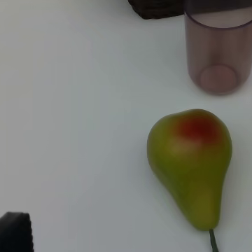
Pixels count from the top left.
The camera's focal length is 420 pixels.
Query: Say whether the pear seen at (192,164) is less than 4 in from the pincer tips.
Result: no
